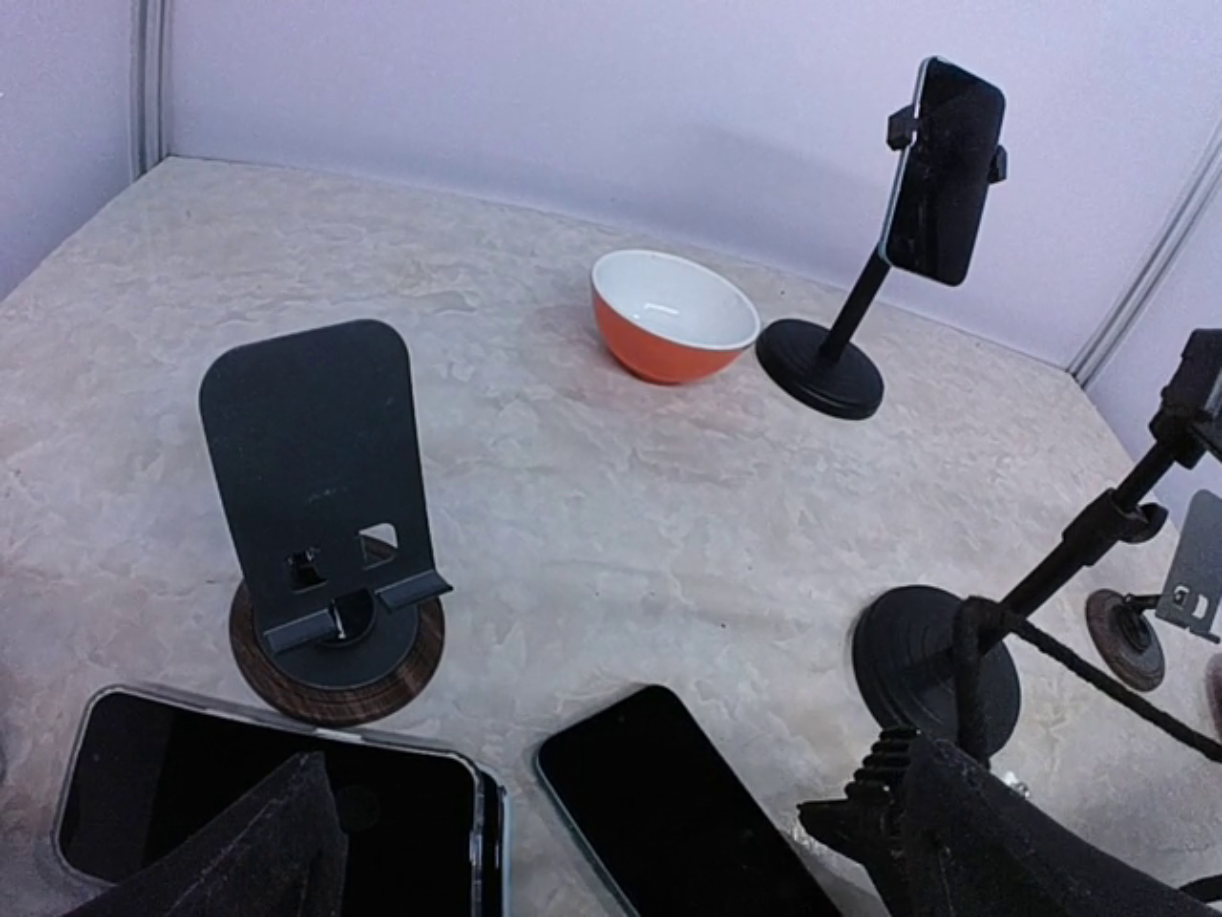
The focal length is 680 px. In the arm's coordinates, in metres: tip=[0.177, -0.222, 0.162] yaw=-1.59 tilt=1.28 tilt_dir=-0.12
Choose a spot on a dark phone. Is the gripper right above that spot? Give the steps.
Dark phone: pixel (163, 765)
Going straight down, the gripper lands at: (483, 915)
Gap right in the image ~ -0.121 m
Gap up in the image ~ 0.027 m
Image right, in the arm's axes = (cos(yaw), sin(yaw)) = (cos(-1.59), sin(-1.59)) = (-0.019, -1.000)
Image up, in the arm's axes = (-sin(yaw), cos(yaw)) = (1.000, -0.019)
Move = gap right * image right + gap up * image up = -0.121 * (-0.019, -1.000) + 0.027 * (1.000, -0.019) = (0.029, 0.120) m
Target = tip + move = (0.177, -0.222) + (0.029, 0.120) = (0.206, -0.102) m
Length of the move = sqrt(0.029**2 + 0.120**2) = 0.123 m
Lined up (within 0.02 m)? 0.123 >= 0.02, so no
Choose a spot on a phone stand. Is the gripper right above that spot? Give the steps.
Phone stand: pixel (302, 526)
Going straight down, the gripper lands at: (483, 915)
Gap right in the image ~ -0.080 m
Gap up in the image ~ 0.097 m
Image right, in the arm's axes = (cos(yaw), sin(yaw)) = (cos(-1.59), sin(-1.59)) = (-0.019, -1.000)
Image up, in the arm's axes = (-sin(yaw), cos(yaw)) = (1.000, -0.019)
Move = gap right * image right + gap up * image up = -0.080 * (-0.019, -1.000) + 0.097 * (1.000, -0.019) = (0.099, 0.078) m
Target = tip + move = (0.177, -0.222) + (0.099, 0.078) = (0.276, -0.144) m
Length of the move = sqrt(0.099**2 + 0.078**2) = 0.126 m
Lined up (within 0.02 m)? 0.126 >= 0.02, so no
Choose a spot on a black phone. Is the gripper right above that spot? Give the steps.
Black phone: pixel (676, 835)
Going straight down, the gripper lands at: (483, 915)
Gap right in the image ~ 0.071 m
Gap up in the image ~ 0.034 m
Image right, in the arm's axes = (cos(yaw), sin(yaw)) = (cos(-1.59), sin(-1.59)) = (-0.019, -1.000)
Image up, in the arm's axes = (-sin(yaw), cos(yaw)) = (1.000, -0.019)
Move = gap right * image right + gap up * image up = 0.071 * (-0.019, -1.000) + 0.034 * (1.000, -0.019) = (0.033, -0.072) m
Target = tip + move = (0.177, -0.222) + (0.033, -0.072) = (0.210, -0.294) m
Length of the move = sqrt(0.033**2 + (-0.072)**2) = 0.079 m
Lined up (within 0.02 m)? 0.079 >= 0.02, so no
